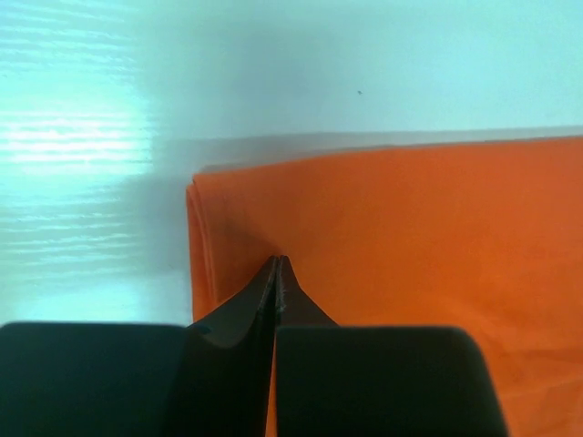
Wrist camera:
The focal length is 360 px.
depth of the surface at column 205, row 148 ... 14 centimetres
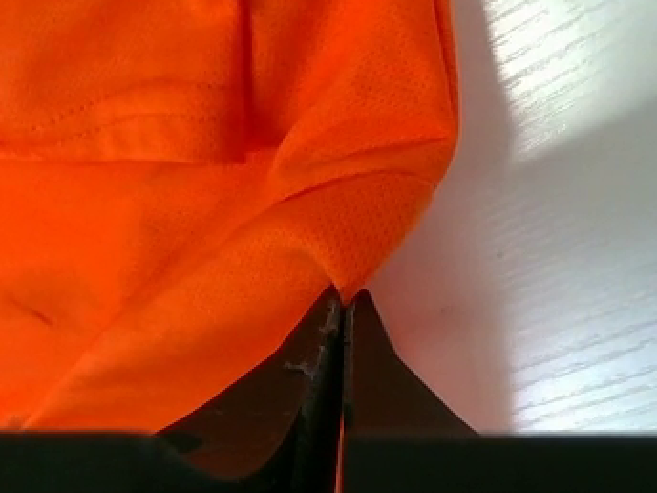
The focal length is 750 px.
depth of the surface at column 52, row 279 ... 23 centimetres
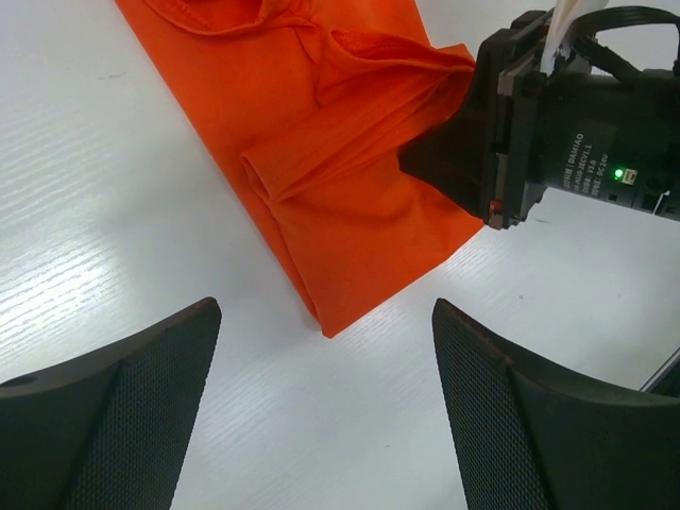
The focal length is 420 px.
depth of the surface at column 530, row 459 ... 7 centimetres
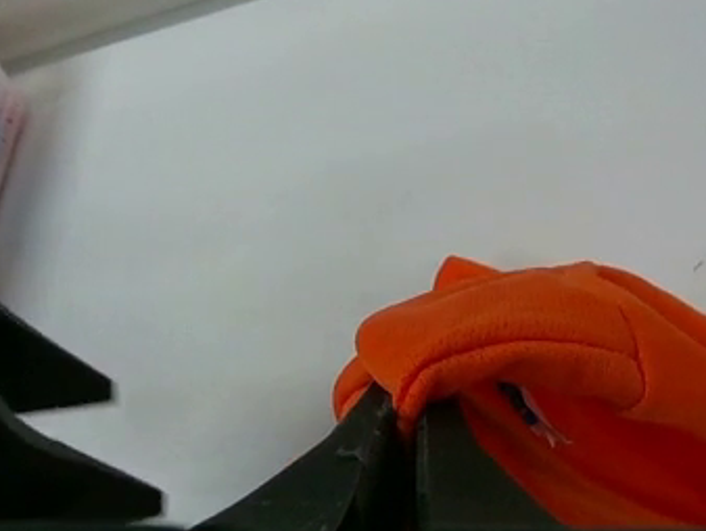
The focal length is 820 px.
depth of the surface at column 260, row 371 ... 54 centimetres
